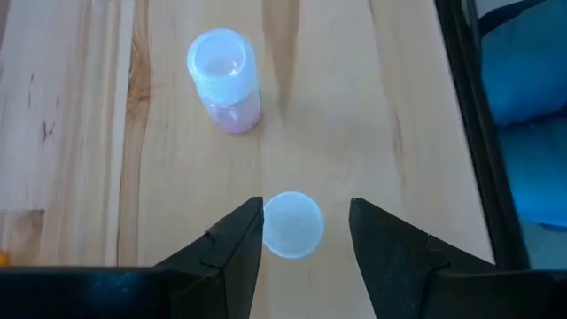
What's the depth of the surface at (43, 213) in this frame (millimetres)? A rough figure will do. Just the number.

176

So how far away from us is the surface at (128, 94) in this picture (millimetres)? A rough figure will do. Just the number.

197

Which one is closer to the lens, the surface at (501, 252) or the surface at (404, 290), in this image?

surface at (404, 290)

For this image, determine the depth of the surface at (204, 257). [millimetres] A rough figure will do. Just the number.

62

